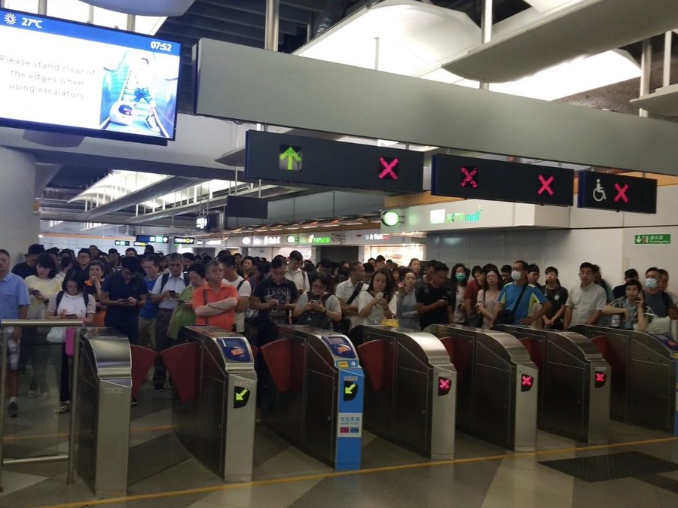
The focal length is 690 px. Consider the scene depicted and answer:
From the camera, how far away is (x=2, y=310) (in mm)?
6148

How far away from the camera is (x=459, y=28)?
21.5 feet

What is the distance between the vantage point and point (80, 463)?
483cm

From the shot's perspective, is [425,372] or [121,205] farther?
[121,205]

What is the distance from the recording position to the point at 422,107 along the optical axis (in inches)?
219

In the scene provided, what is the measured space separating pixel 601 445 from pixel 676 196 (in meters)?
4.23

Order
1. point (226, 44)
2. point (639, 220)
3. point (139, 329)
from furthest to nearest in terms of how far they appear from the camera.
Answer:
point (639, 220), point (139, 329), point (226, 44)

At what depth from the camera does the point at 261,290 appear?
6.80 metres

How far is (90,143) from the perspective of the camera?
9522 mm

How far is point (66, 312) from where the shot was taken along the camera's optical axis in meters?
6.34

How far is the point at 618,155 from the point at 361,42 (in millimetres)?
2692

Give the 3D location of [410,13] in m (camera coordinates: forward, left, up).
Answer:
(6.09, -0.63, 2.13)

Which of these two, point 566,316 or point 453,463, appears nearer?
point 453,463

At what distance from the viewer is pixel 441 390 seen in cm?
540

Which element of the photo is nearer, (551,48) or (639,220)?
(551,48)

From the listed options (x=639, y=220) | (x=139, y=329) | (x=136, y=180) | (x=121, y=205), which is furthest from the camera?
(x=121, y=205)

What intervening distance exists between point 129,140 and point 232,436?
226 centimetres

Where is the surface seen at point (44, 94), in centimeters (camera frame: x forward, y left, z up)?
(488, 202, 110)

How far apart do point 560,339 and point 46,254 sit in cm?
494

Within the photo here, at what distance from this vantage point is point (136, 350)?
204 inches

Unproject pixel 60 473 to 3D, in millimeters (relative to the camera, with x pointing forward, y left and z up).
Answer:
(4872, 1913, -1510)

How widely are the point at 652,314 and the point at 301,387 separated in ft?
13.4

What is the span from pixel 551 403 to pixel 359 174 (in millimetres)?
2918
